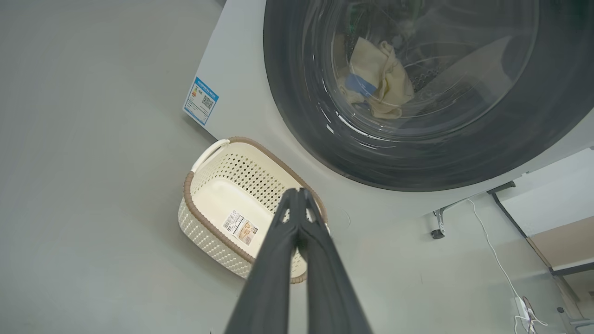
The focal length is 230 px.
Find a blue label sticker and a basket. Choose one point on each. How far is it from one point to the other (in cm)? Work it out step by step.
Blue label sticker: pixel (203, 99), depth: about 53.9 cm
Basket: pixel (240, 179), depth: about 57.8 cm
Difference across the image: about 20.9 cm
Depth difference = 57.8 - 53.9 = 3.9 cm
Distance = sqrt(difference across the image^2 + depth difference^2) = sqrt(20.9^2 + 3.9^2) = 21.3 cm
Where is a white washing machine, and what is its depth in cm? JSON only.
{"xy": [493, 118], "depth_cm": 34.7}
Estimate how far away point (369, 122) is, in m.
0.463
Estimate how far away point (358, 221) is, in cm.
60.3
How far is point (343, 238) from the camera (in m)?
0.665
